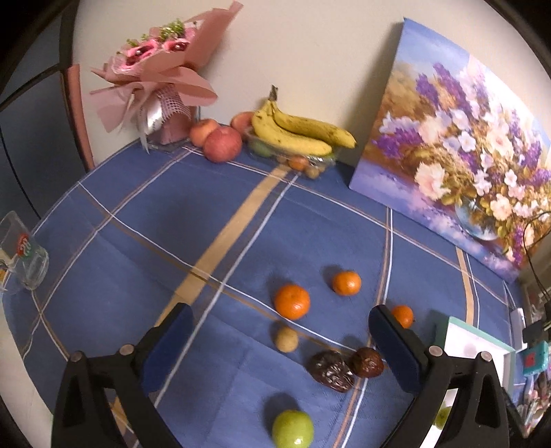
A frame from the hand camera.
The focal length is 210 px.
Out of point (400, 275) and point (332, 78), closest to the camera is point (400, 275).
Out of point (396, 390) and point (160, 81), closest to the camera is point (396, 390).
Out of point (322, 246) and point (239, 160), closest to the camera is point (322, 246).
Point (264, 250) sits 277mm from the camera.
